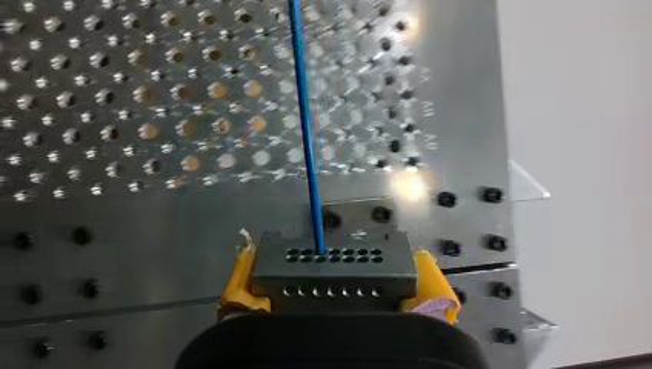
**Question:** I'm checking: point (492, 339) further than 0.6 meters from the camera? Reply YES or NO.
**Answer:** NO

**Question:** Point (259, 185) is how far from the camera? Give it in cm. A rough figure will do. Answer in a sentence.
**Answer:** Relative to the camera, point (259, 185) sits at a depth of 27 centimeters.

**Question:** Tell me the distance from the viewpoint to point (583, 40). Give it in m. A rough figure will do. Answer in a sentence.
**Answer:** In camera coordinates, point (583, 40) has a depth of 0.31 meters.

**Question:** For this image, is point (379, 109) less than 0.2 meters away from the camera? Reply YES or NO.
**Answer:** NO

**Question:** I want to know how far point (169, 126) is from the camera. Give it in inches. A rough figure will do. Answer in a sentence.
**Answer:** The distance from the camera to point (169, 126) is 10 inches.

